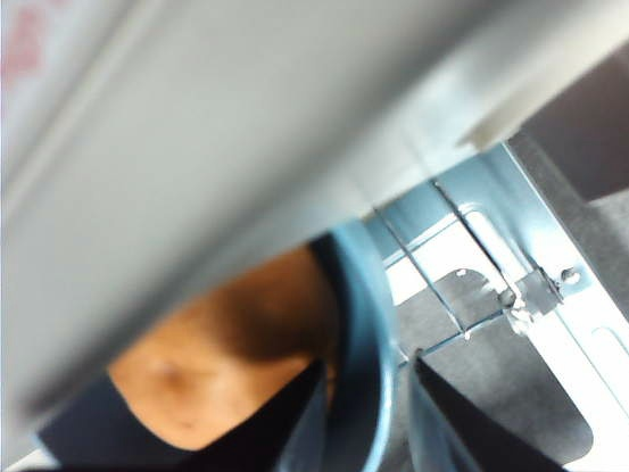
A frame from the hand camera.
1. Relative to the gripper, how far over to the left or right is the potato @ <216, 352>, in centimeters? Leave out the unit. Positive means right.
-4.1
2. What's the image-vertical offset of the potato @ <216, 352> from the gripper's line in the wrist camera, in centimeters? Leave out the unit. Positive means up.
+0.5
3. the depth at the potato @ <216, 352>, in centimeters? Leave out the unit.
13.4
